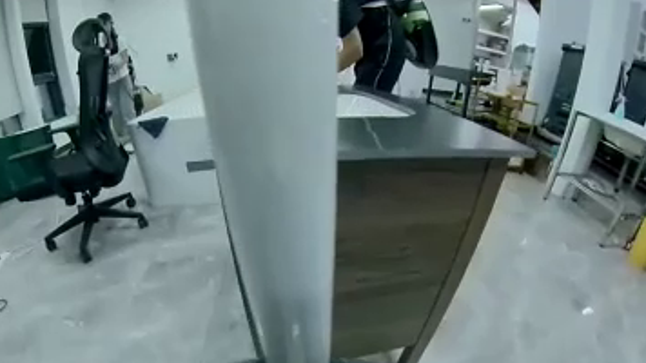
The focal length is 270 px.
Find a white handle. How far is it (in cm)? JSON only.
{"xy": [262, 77], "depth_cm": 5.6}
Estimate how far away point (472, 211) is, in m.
0.444
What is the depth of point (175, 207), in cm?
168.4
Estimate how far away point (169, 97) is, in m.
4.120
